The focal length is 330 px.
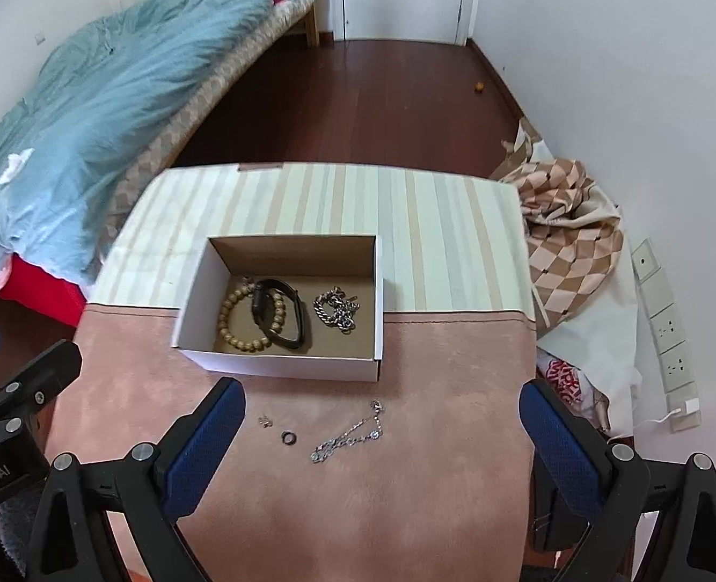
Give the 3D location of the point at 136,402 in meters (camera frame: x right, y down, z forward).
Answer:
(-0.252, 0.126, 0.297)

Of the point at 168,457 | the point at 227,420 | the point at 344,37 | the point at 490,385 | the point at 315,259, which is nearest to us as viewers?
the point at 168,457

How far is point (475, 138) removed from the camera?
1.21 meters

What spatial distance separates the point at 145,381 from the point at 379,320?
275 millimetres

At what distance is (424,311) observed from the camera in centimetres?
34.2

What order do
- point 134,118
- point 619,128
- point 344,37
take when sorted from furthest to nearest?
1. point 344,37
2. point 619,128
3. point 134,118

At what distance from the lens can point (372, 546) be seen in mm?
230

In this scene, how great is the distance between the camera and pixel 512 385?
0.975ft

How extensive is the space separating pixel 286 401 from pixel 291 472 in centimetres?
6.9

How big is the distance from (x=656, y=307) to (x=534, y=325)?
48.1 cm

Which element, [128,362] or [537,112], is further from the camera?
[537,112]

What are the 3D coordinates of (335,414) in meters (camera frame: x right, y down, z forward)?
(-0.022, 0.114, 0.293)

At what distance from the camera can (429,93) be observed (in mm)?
1398

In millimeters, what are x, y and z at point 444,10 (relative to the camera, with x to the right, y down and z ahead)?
(540, -1898, 1579)

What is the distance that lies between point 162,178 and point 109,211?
119 millimetres

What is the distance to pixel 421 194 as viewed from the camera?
425 millimetres

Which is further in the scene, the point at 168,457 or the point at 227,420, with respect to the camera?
the point at 227,420

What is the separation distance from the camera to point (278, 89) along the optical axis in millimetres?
1461

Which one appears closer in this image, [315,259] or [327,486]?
[327,486]

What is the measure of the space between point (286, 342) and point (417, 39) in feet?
7.95

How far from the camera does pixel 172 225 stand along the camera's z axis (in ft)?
1.38

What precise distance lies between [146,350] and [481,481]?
0.38 meters

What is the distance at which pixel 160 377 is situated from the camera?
0.31 metres
